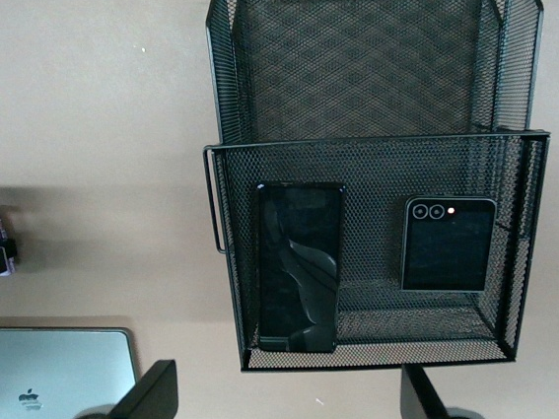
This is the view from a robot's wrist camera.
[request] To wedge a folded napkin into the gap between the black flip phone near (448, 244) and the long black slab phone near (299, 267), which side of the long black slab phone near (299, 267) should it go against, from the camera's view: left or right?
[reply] right
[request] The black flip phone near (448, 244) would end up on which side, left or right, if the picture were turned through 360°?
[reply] right
